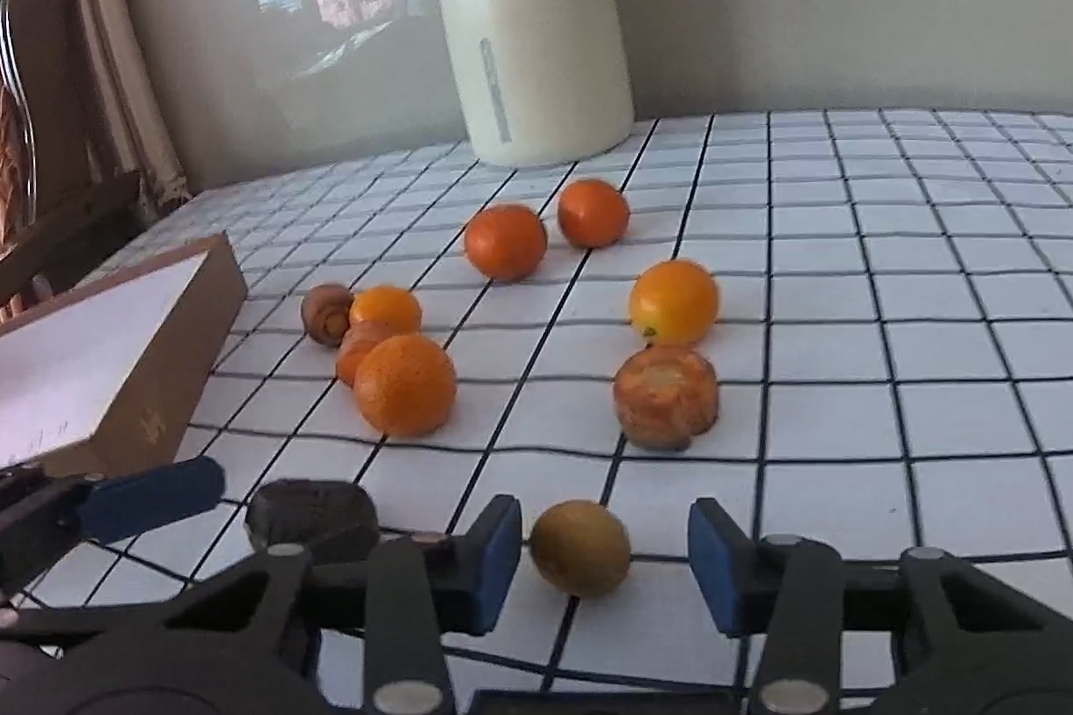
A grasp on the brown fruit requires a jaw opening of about three centimetres.
